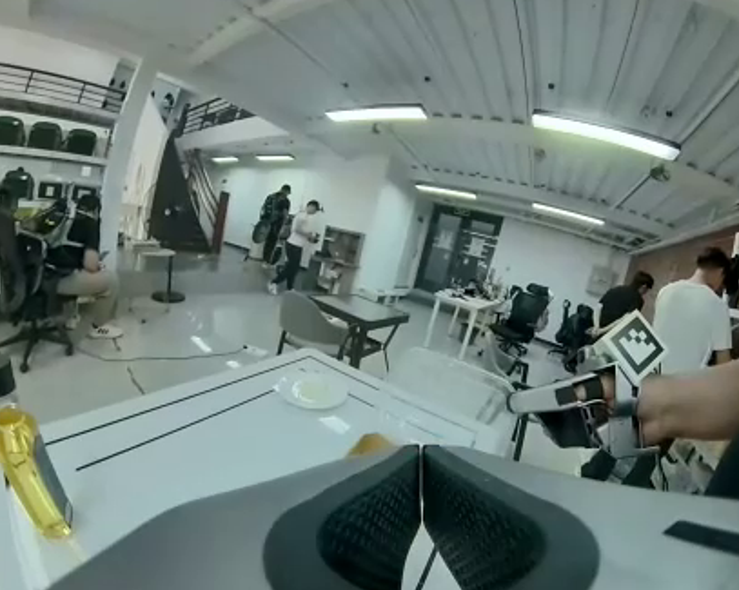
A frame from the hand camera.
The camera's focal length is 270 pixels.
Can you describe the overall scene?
This is a bright indoor workspace with white walls, a ribbed ceiling and long ceiling lights. Several people are standing or sitting around the room among desks and chairs, and a staircase rises in the background. In the foreground, a gripper's dark jaws are over a white tabletop with a plate on it.
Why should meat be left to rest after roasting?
Resting helps the meat hold on to its juices, so less runs out when it is cut.
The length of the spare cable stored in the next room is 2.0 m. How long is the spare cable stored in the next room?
The spare cable is 2.0 m long.
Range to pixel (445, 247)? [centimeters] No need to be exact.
Estimated at 527 cm.
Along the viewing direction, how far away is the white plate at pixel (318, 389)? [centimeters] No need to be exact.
I'd say 62 cm.
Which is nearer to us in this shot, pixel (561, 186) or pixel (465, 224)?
Pixel (561, 186) is nearer the lens.
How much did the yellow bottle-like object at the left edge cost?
I can't tell its price from the photo.
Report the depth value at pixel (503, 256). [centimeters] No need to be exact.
Maybe 493 cm.
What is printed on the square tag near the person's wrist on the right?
It has a black-and-white pattern of blocky squares, like a fiducial marker.
